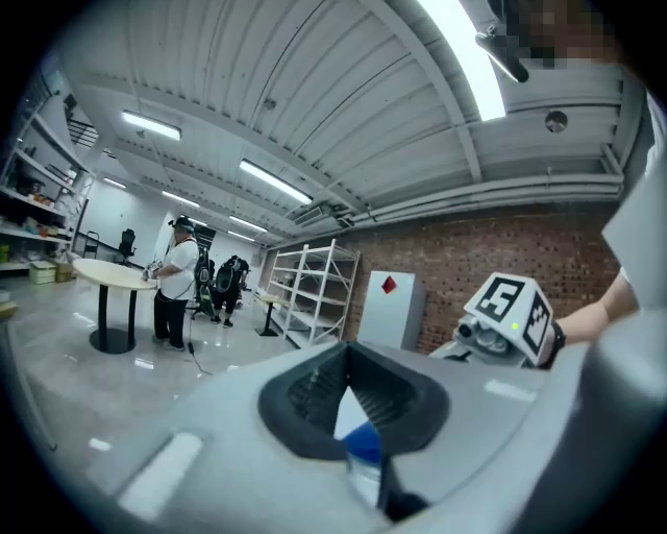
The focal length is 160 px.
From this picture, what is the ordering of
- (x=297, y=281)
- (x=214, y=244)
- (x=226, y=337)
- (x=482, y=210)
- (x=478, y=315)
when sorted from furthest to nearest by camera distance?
(x=214, y=244) > (x=297, y=281) > (x=226, y=337) > (x=482, y=210) > (x=478, y=315)

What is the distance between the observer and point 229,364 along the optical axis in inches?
57.91

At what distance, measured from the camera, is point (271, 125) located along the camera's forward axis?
4.686ft

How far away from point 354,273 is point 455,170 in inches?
84.57

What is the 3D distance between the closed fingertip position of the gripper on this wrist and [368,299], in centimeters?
163.1

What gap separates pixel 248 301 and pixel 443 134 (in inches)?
250.30

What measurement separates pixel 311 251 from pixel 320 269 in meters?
0.698

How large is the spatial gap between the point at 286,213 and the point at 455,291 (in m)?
3.754

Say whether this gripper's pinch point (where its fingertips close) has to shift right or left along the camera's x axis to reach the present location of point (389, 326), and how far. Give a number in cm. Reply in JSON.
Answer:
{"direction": "right", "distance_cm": 45.6}

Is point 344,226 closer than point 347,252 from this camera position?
No

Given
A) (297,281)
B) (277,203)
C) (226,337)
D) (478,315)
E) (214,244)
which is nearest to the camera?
(478,315)

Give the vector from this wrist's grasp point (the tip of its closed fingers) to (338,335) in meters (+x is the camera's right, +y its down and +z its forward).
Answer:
(-0.056, 1.200, 2.505)

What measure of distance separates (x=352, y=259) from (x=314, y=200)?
144.4cm

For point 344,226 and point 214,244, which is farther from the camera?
point 214,244

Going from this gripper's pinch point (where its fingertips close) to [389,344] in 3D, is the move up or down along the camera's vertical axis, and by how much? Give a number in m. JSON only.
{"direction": "down", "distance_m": 0.710}

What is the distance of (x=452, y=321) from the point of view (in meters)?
1.469

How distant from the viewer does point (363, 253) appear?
280.6 centimetres

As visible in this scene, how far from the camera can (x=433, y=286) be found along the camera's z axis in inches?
69.13

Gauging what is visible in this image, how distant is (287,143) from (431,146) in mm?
1759

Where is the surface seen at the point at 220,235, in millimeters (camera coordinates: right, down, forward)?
(-4250, -1024, 4695)

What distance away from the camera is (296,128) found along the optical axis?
4.819ft

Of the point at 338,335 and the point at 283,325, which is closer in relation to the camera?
the point at 338,335

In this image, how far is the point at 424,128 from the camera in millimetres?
1146

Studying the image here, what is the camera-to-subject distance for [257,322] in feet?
10.728

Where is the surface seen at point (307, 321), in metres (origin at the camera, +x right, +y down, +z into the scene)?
(-0.519, 0.909, 2.358)

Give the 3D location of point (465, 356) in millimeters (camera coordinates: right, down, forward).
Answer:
(150, 112, 144)

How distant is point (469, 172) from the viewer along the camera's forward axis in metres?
1.422
